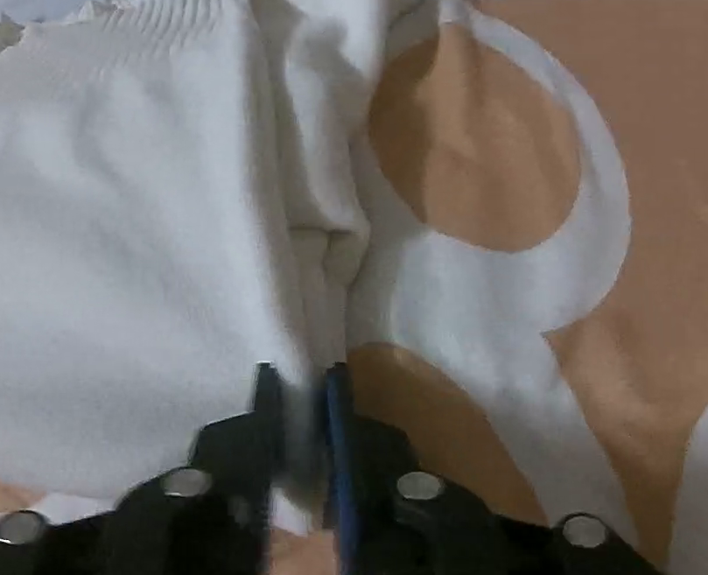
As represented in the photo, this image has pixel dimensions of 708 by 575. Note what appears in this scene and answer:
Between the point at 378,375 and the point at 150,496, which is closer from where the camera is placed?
the point at 150,496

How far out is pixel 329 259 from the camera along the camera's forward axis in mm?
144

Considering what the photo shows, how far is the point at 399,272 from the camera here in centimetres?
14.6

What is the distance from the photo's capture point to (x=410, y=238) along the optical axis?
152mm

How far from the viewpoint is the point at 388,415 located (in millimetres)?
127

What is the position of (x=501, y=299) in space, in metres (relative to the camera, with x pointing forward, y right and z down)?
(0.139, 0.039, 0.004)

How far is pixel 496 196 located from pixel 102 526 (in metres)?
0.14

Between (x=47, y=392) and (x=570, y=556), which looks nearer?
(x=570, y=556)

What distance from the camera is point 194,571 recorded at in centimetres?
7.2

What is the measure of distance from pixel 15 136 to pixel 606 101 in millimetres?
239

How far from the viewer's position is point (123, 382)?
0.13 metres

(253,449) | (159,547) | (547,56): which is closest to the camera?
(159,547)

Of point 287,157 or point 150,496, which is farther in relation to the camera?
point 287,157

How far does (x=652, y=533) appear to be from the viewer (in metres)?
0.10

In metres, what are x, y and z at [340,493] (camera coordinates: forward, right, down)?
(0.083, -0.002, 0.033)

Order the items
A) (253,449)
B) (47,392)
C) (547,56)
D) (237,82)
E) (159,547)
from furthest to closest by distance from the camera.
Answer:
(547,56) → (237,82) → (47,392) → (253,449) → (159,547)

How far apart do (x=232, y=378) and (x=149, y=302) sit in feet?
0.11

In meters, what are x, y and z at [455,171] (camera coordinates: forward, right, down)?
(0.165, 0.032, -0.036)

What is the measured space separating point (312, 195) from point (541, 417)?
3.21 inches

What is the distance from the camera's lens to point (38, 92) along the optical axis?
0.711 ft

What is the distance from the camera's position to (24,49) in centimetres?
25.8

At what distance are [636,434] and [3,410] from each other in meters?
0.17

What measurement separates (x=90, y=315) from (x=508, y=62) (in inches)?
6.81
